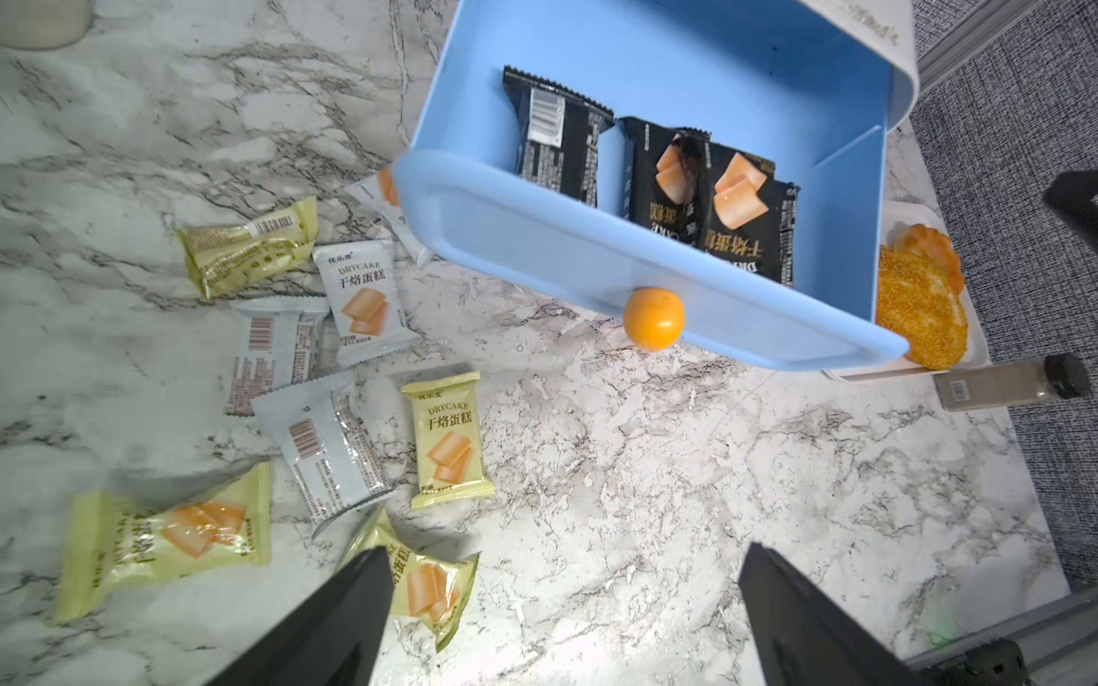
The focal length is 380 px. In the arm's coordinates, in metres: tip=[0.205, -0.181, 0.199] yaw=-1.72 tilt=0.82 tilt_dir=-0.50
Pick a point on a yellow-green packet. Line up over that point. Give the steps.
Yellow-green packet: pixel (444, 401)
Where the gripper would land: (467, 504)
Offset right in the picture ≈ -0.022 m
Offset up in the picture ≈ 0.064 m
Picture right, in the arm's axes = (cos(yaw), sin(yaw)) = (cos(-1.72), sin(-1.72)) = (-0.149, -0.989)
Picture up, in the arm's axes = (-sin(yaw), cos(yaw)) = (0.989, -0.149)
Move = offset right × picture right + offset up × picture up = -0.022 × (-0.149, -0.989) + 0.064 × (0.989, -0.149) = (0.067, 0.012) m
Target = tip + move = (0.205, -0.181) + (0.067, 0.012) = (0.272, -0.169) m
Length of the move = √(0.067² + 0.012²) = 0.068 m
Already lined up (within 0.02 m)? 0.068 ≥ 0.02, so no
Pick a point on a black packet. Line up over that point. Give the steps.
Black packet: pixel (562, 120)
Where the gripper would land: (467, 504)
Offset right in the picture ≈ 0.008 m
Offset up in the picture ≈ 0.153 m
Picture right, in the arm's axes = (cos(yaw), sin(yaw)) = (cos(-1.72), sin(-1.72)) = (-0.149, -0.989)
Picture up, in the arm's axes = (-sin(yaw), cos(yaw)) = (0.989, -0.149)
Move = offset right × picture right + offset up × picture up = 0.008 × (-0.149, -0.989) + 0.153 × (0.989, -0.149) = (0.150, -0.031) m
Target = tip + move = (0.205, -0.181) + (0.150, -0.031) = (0.355, -0.212) m
Length of the move = √(0.150² + (-0.031)²) = 0.153 m
Already lined up (within 0.02 m)? 0.153 ≥ 0.02, so no
